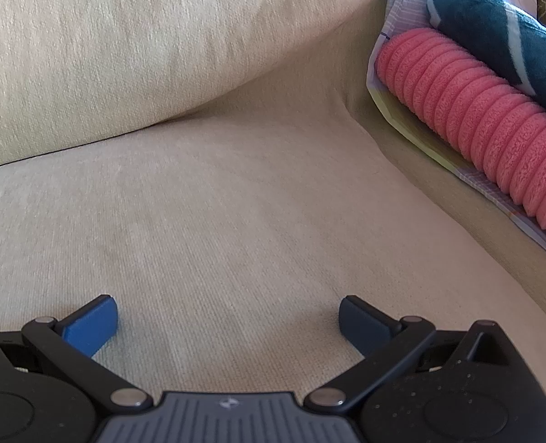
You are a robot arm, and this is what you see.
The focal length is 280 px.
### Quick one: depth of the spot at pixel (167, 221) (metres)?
0.158 m

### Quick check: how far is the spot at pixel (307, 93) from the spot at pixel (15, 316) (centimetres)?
38.2 cm

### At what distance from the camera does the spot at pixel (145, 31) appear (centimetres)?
18.0 cm

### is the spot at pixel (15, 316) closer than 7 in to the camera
yes

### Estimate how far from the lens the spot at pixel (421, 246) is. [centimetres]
18.9 cm

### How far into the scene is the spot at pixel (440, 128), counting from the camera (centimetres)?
27.8 cm

